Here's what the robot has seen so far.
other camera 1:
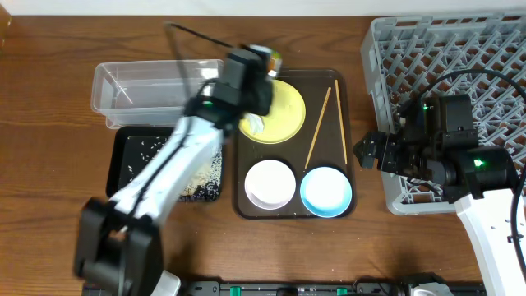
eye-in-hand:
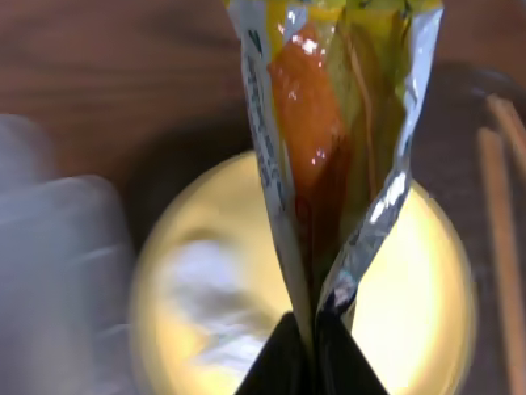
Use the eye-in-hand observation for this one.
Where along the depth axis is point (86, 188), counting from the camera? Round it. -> 27 centimetres.
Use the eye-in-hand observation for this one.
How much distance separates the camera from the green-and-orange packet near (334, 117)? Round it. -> 10 centimetres.
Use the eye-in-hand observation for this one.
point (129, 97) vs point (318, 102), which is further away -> Point (129, 97).
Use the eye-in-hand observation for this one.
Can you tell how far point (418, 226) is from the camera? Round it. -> 26 centimetres.
